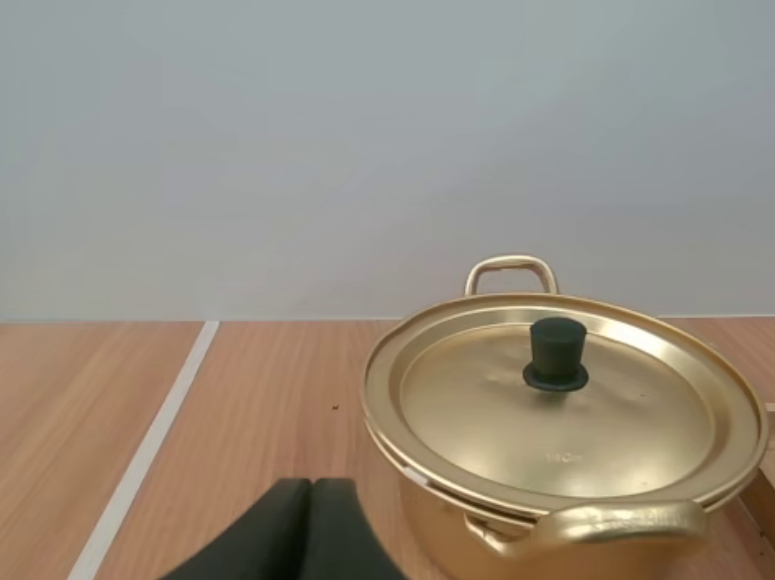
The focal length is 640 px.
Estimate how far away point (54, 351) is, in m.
0.46
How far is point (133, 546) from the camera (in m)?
0.30
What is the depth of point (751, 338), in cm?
45.7
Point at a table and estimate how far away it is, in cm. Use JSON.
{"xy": [12, 446], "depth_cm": 36.6}
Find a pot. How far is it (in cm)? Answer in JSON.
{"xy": [536, 552], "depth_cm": 21.7}
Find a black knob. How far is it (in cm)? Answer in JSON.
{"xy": [556, 357], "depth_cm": 26.6}
